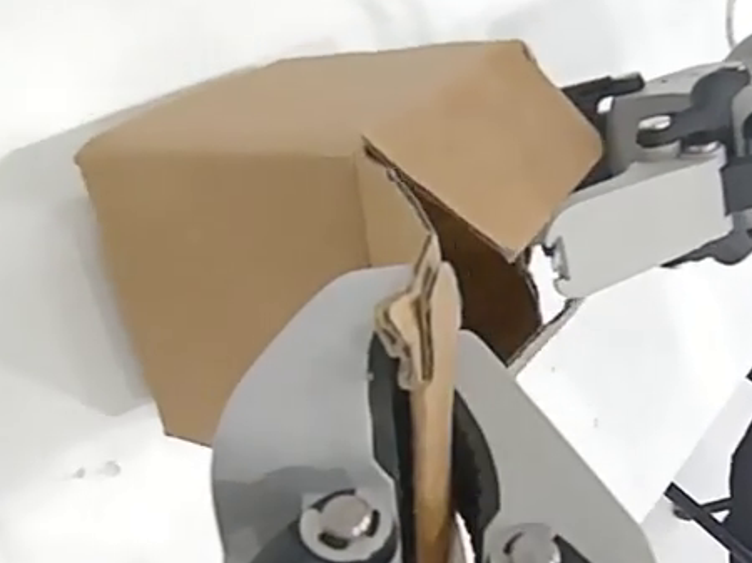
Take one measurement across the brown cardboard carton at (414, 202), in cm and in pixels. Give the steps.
Physical size: about 12.8 cm
Edges: (112, 288), (599, 150)
Size in the image = sqrt((599 - 112)^2 + (288 - 150)^2) = 506 px
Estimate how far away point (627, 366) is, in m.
0.44
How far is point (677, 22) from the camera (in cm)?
43.5
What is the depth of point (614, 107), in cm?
23.5
